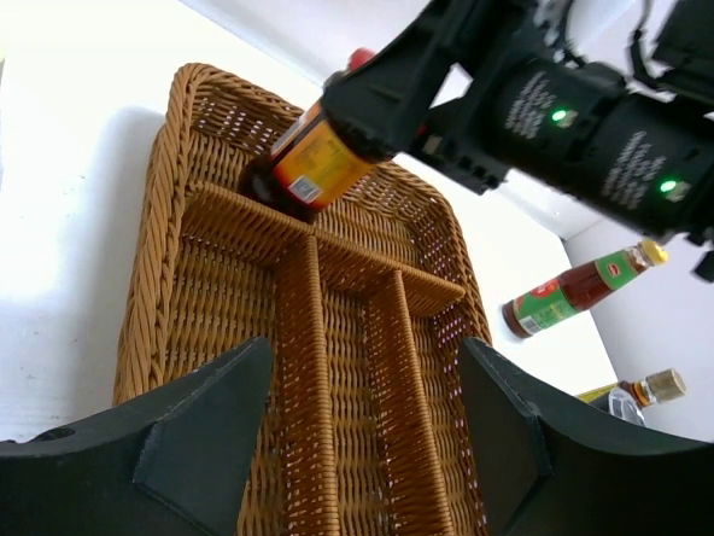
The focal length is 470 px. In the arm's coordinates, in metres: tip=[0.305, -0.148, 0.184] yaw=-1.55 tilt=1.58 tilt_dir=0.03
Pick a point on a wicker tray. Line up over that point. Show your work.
Wicker tray: pixel (363, 298)
Going straight down, the gripper lands at: (159, 484)
Offset right in the picture: about 0.117 m
Offset up in the picture: about 0.178 m
Picture right, in the arm's axes = (cos(yaw), sin(yaw)) = (cos(-1.55), sin(-1.55)) = (0.021, -1.000)
Picture up, in the arm's axes = (-sin(yaw), cos(yaw)) = (1.000, 0.021)
Move = offset right * picture right + offset up * picture up = 0.117 * (0.021, -1.000) + 0.178 * (1.000, 0.021) = (0.180, -0.113) m
Goal = tip + move = (0.305, -0.148) + (0.180, -0.113) = (0.485, -0.261) m
Distance to move = sqrt(0.180^2 + (-0.113)^2) = 0.213 m
Lined up before moving (within 0.02 m)? 0.213 >= 0.02, so no
